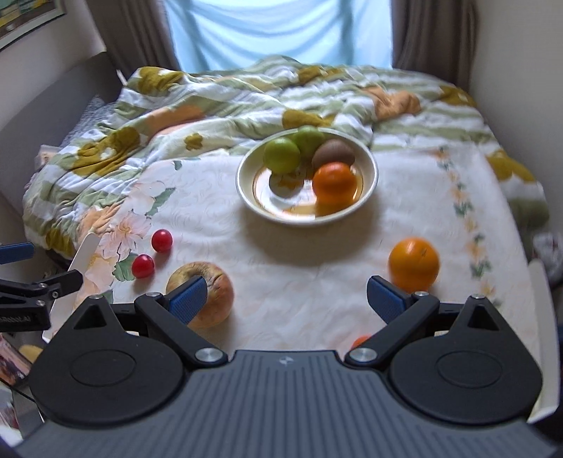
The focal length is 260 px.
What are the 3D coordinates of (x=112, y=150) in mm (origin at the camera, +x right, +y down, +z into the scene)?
(-686, -264, 856)

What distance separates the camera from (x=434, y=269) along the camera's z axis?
0.23 metres

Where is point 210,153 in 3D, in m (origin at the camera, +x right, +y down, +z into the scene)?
(-0.225, -0.192, 0.759)

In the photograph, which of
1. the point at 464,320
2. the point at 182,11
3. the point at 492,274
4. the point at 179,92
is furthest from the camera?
the point at 182,11

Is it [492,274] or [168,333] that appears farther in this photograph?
[492,274]

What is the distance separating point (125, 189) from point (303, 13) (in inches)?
48.95

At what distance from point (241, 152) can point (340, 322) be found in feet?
2.01

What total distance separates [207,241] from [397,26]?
1361mm

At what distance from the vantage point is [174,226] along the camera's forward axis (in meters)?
0.36

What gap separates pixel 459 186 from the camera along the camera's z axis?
335 millimetres

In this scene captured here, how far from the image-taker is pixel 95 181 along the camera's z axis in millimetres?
771

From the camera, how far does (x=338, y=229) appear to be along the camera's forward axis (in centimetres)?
31.8

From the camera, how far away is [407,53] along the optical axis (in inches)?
41.46

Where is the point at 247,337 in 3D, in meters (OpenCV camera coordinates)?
(-0.038, 0.123, 0.247)

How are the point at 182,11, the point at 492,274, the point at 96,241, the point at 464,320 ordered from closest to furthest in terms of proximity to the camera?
the point at 464,320 → the point at 492,274 → the point at 96,241 → the point at 182,11

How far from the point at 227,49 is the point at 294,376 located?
5.474 ft

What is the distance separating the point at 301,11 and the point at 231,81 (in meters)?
0.68

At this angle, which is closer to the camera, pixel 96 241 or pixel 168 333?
pixel 168 333

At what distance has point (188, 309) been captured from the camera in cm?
10.2

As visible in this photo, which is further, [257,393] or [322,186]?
[322,186]

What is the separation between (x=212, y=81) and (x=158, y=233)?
0.80 m

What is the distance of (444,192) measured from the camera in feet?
1.09

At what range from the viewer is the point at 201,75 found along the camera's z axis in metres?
1.17
